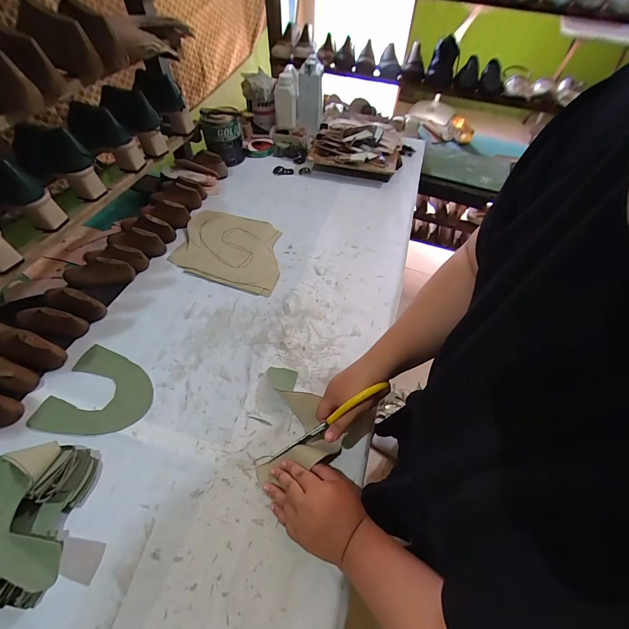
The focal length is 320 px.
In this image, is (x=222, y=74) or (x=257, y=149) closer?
(x=257, y=149)

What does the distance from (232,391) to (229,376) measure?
29 millimetres

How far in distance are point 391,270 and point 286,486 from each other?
0.495m

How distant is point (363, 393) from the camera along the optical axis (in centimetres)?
44.2

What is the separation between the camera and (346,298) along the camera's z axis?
0.689 meters

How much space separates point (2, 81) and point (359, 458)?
78.1cm

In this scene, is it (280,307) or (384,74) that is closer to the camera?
(280,307)

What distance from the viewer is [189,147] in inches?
40.05

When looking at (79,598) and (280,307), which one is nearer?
(79,598)

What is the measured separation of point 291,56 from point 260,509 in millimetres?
1519

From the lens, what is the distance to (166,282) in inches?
27.65

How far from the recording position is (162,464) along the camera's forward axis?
48.5 centimetres

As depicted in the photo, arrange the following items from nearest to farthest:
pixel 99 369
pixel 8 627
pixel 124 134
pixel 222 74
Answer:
pixel 8 627, pixel 99 369, pixel 124 134, pixel 222 74

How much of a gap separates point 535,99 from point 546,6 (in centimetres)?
22.9

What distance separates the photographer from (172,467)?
482 mm

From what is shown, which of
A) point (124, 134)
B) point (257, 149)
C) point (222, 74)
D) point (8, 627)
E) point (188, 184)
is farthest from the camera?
point (222, 74)

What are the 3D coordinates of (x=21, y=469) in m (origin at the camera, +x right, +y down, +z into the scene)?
(-0.389, 0.206, 0.427)

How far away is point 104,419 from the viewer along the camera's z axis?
1.697ft

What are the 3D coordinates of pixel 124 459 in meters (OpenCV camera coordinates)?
(-0.287, 0.219, 0.487)

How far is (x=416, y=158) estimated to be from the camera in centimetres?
103.9

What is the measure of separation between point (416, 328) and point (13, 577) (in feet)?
1.803

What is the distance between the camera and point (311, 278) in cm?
71.9

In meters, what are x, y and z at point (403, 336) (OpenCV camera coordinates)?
(0.126, 0.032, 0.454)
